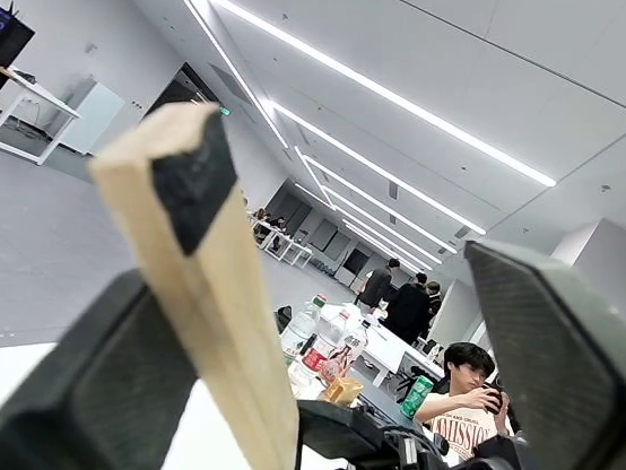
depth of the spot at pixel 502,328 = 7.5 cm.
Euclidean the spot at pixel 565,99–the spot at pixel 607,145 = 46.1 cm.
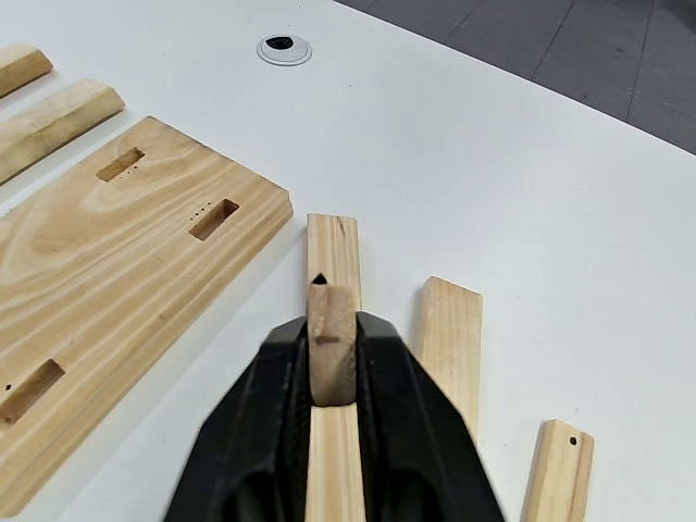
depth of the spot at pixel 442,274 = 24.4 cm.
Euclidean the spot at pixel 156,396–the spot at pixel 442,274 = 20.2 cm.
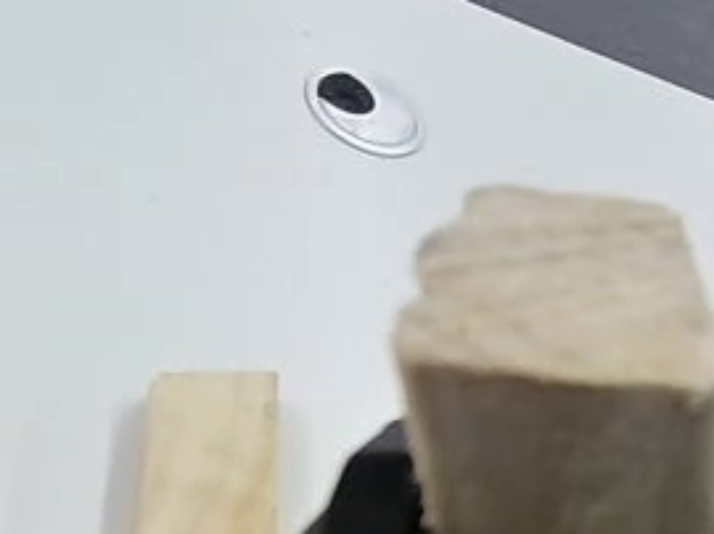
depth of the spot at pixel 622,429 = 5.4 cm.
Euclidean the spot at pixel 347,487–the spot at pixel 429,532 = 0.8 cm.
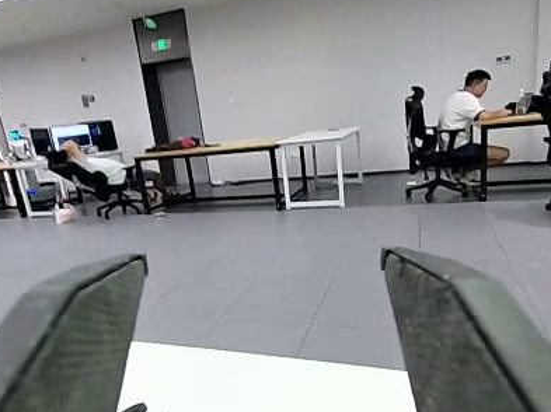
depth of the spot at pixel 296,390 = 41.6 cm.
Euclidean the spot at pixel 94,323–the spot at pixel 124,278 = 1.5 cm.
